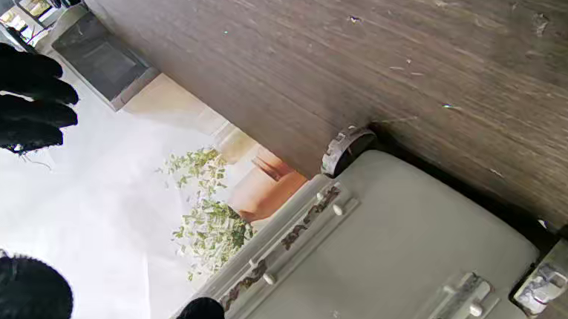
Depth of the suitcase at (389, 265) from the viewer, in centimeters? 25.6 centimeters
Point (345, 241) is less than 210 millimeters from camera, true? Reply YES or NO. NO
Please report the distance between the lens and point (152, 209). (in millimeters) 612 millimeters
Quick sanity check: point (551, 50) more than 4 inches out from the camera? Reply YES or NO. YES
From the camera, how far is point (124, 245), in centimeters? 58.5 centimeters
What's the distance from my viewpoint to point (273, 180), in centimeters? 60.6 centimeters
